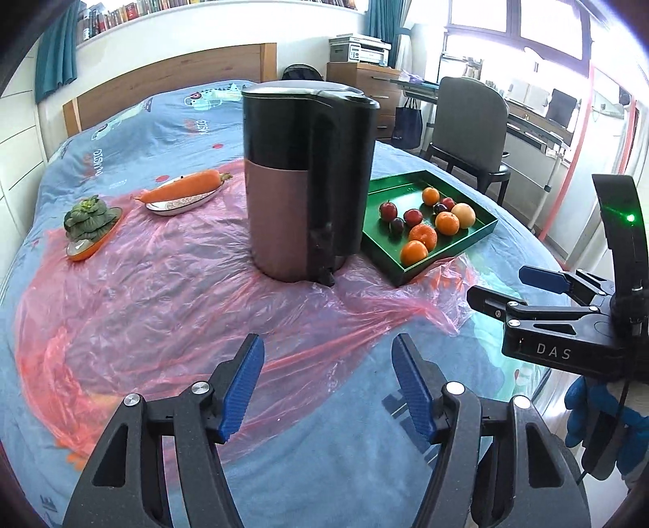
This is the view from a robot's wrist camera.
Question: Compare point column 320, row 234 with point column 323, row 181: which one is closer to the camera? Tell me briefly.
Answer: Pretty sure it's point column 323, row 181.

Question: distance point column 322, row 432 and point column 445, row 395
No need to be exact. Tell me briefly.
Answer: About 17 cm apart.

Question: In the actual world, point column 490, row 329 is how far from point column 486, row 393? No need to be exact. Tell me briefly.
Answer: Best guess: 9 cm.

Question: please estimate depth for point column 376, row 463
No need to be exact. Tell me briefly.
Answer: Looks like 18 cm.

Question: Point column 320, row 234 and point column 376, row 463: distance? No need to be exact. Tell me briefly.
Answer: That's roughly 24 cm.

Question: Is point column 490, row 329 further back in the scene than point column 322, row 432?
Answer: yes

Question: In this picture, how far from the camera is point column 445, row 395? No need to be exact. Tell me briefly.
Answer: It's roughly 7 cm from the lens.

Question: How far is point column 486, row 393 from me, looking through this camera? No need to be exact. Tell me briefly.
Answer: 22 cm from the camera.

